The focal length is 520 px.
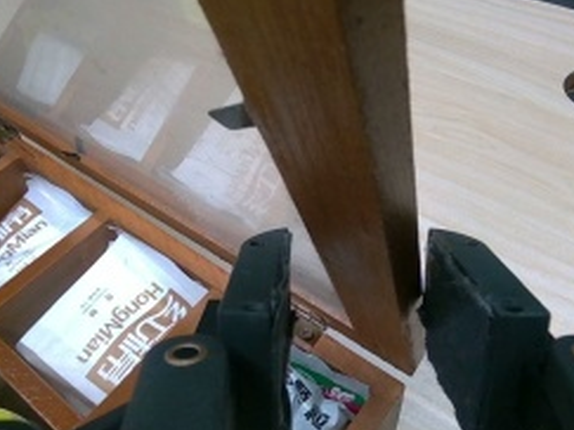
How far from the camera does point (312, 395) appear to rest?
154 mm

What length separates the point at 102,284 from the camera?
0.630 ft

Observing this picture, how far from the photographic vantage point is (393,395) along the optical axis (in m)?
0.14

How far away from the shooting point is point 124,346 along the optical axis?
0.578ft

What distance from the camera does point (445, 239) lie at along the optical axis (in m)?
0.09

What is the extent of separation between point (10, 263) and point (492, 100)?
0.880ft

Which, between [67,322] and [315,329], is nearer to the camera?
[315,329]

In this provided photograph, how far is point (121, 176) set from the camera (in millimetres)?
212

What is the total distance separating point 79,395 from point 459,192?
7.68 inches

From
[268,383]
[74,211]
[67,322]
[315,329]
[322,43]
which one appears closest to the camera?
[322,43]

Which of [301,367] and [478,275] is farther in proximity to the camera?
[301,367]

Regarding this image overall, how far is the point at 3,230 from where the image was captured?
0.23 meters

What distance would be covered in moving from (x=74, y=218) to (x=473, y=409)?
0.19m

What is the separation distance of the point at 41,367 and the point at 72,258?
40mm

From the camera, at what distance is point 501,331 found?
72mm

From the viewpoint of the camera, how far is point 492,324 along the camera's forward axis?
0.235 feet

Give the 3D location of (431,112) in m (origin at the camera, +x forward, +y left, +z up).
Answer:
(0.303, -0.086, 0.061)

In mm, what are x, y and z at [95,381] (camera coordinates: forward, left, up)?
(170, 63, -55)

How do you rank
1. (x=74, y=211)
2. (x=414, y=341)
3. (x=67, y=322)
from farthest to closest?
(x=74, y=211) → (x=67, y=322) → (x=414, y=341)

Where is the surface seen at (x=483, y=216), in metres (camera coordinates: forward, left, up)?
(0.249, -0.097, -0.001)

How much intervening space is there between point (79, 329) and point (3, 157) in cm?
11.1

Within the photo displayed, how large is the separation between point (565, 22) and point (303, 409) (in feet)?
1.11

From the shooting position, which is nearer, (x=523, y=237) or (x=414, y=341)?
(x=414, y=341)
